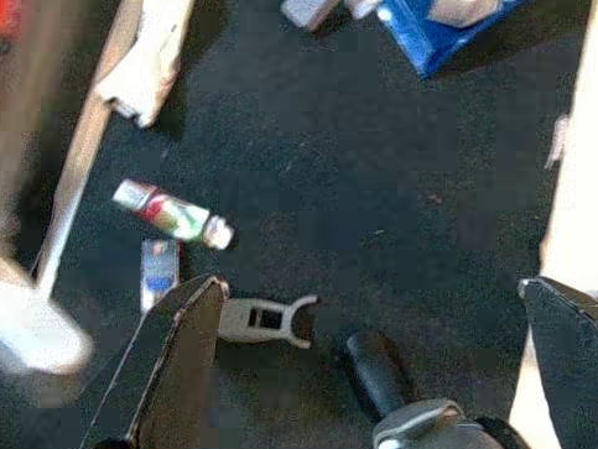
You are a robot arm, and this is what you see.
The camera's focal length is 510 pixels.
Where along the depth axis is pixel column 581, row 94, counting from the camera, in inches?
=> About 26.4 inches
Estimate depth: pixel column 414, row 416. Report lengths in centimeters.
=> About 32.6 centimeters
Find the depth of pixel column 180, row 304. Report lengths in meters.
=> About 0.091 meters
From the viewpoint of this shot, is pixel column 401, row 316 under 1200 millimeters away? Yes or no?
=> Yes
